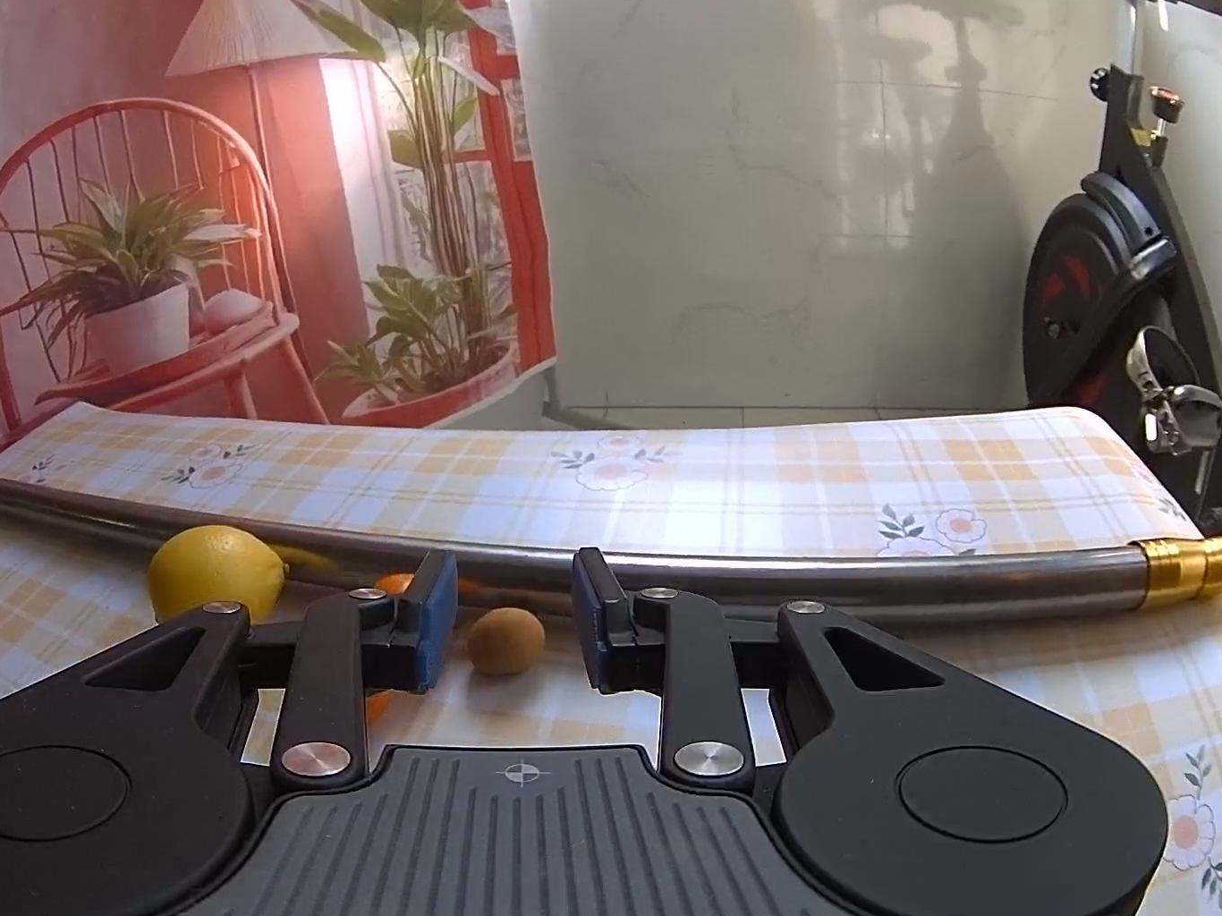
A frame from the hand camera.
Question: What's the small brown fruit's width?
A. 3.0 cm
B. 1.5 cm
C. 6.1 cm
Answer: A

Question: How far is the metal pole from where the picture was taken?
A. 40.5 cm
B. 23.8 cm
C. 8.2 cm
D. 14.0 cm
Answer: B

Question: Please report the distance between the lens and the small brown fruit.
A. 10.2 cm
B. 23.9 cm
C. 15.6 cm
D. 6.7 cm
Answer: B

